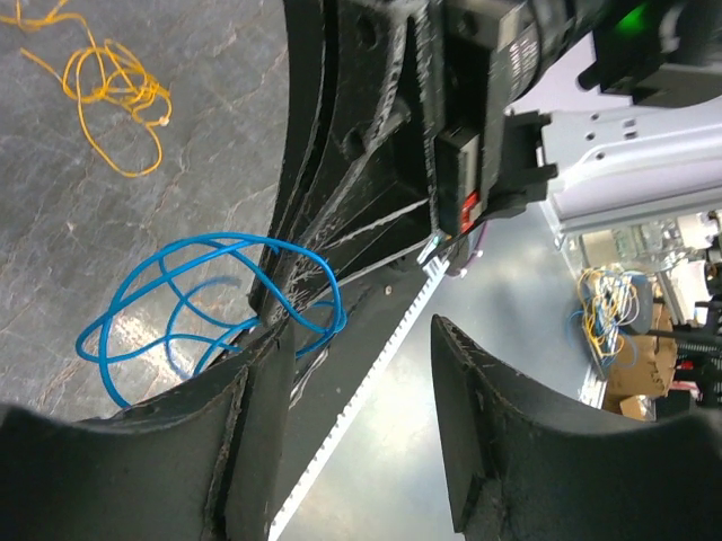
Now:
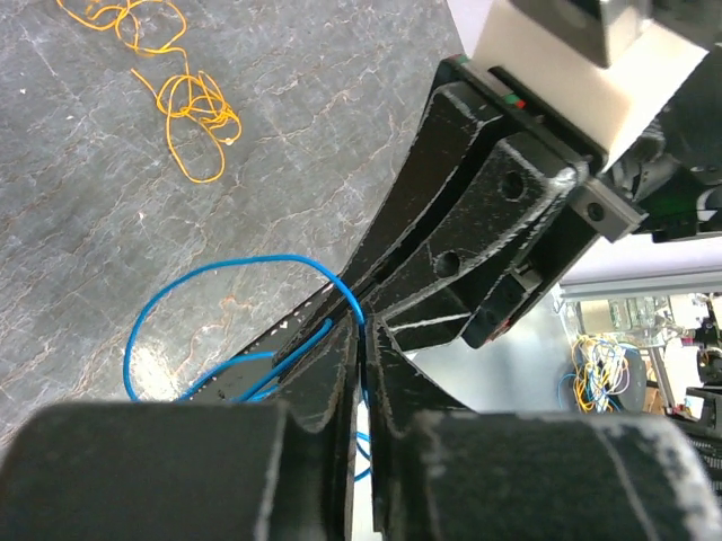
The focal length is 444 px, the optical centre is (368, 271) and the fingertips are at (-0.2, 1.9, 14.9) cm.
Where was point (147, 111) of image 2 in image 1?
[53, 99]
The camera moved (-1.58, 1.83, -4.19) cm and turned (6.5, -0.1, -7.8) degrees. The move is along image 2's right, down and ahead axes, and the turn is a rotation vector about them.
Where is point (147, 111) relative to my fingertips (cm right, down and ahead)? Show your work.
In image 1: (53, 99)
Lens distortion: small
With the camera's turn undone = (53, 99) rotated by (-6.5, 0.1, 7.8) degrees = (89, 116)
Disparity in x = 89 - 147 = -58 px
Pixels from centre = 89 - 368 = -279 px
Depth = (focal length * move right - pixels from centre * move ahead) / disparity = (444 * (-1.58) - (-279) * (-4.19)) / (-58) = (-701.52 - 1169.01) / (-58) = -1870.53 / (-58) = 32.3 cm
Right of the camera ~ -16.3 cm
Down from the camera ~ -11.8 cm
Offset = (right, down, depth) - fingertips = (-16.3, -11.8, 32.3) - (-0.2, 1.9, 14.9) = (-16.1, -13.7, 17.4) cm
Would closing now pinch that exact spot? no
